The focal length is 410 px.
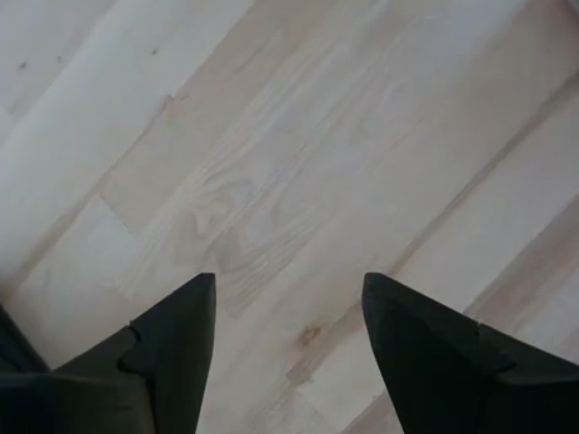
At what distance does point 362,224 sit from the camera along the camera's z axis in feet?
0.857

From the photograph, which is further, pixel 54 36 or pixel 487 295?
pixel 54 36

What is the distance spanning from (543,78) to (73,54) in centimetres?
32.8

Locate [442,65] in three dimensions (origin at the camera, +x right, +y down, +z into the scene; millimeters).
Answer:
(95, -95, 263)

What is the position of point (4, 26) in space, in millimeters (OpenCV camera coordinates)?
(-238, -159, 318)

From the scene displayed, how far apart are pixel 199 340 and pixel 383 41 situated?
246 millimetres

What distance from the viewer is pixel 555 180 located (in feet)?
0.812

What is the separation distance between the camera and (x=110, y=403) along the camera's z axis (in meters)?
0.046

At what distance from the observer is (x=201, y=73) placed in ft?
0.944

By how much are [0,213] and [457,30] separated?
1.164ft

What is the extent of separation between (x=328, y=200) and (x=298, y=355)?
101mm

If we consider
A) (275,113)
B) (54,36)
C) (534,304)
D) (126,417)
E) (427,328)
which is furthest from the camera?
(54,36)

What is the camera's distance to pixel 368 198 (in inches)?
10.32

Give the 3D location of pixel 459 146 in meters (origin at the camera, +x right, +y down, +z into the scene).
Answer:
(0.103, -0.043, 0.257)

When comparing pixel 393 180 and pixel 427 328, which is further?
pixel 393 180

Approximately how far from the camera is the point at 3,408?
0.108 feet

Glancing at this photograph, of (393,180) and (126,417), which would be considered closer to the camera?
(126,417)

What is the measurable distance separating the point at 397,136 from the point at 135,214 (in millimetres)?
186

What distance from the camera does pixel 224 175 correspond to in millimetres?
278

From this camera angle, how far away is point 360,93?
269 millimetres

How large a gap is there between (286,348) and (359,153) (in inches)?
5.27

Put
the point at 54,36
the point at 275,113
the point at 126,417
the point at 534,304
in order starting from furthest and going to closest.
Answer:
1. the point at 54,36
2. the point at 275,113
3. the point at 534,304
4. the point at 126,417

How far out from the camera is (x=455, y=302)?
0.816 feet
